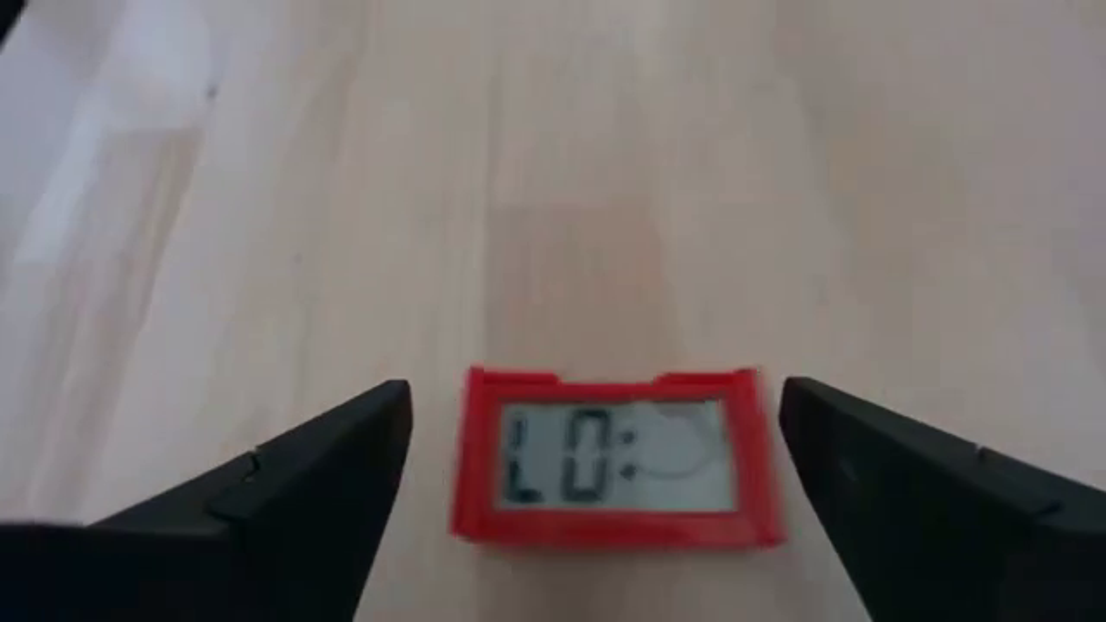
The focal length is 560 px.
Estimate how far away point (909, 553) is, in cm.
7.5
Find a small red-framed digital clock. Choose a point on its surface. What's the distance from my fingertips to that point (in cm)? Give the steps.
Where the fingertips would meet: pixel (605, 405), depth ~ 10.9 cm
Small red-framed digital clock: pixel (574, 476), depth ~ 11.7 cm
Forward = object depth - fingertip depth = 11.7 - 10.9 = 0.8 cm
Right of the fingertips ~ -0.6 cm
Down from the fingertips ~ 1.6 cm
Straight-line distance = sqrt(forward**2 + right**2 + down**2) = sqrt(0.8**2 + (-0.6)**2 + 1.6**2) = 1.9 cm
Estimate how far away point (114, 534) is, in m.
0.043
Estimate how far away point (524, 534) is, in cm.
11.2
